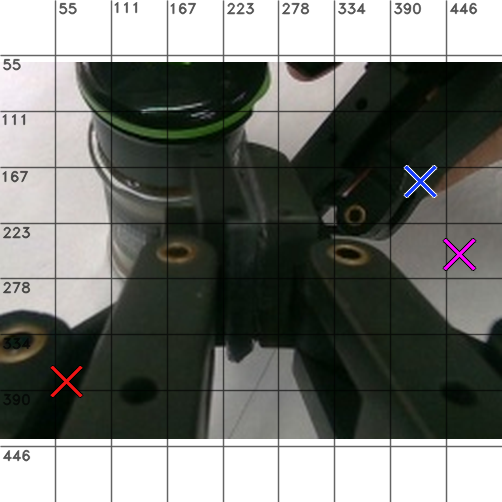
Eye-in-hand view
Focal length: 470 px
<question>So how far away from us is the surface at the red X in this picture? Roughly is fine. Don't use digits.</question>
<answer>Six centimetres.</answer>
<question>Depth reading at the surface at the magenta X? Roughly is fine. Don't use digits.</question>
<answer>Twenty-two centimetres.</answer>
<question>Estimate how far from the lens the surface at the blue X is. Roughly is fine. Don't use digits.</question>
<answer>Eleven centimetres.</answer>
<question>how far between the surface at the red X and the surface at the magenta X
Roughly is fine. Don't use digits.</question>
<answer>Twenty centimetres.</answer>
